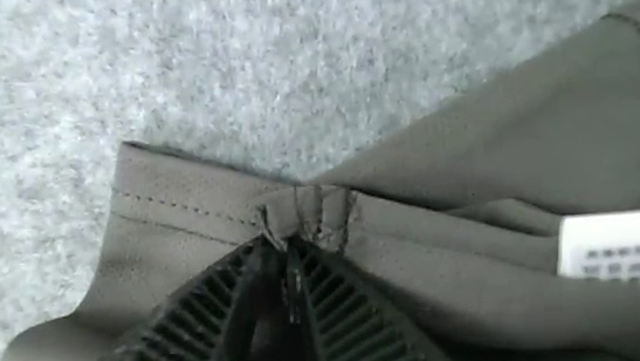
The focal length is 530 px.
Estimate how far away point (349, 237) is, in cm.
12.5
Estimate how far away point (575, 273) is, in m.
0.118
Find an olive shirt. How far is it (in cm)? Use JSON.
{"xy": [488, 157], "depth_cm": 11.8}
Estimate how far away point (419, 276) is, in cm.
12.3
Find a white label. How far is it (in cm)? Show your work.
Location: (612, 243)
Endpoints: (611, 213), (611, 279)
Size in pixels = 279 - 213 = 66 px
Physical size: about 1.5 cm
Distance from the camera = focal length * physical size / size in pixels = 530 * 1.5 / 66 = 12.0 cm
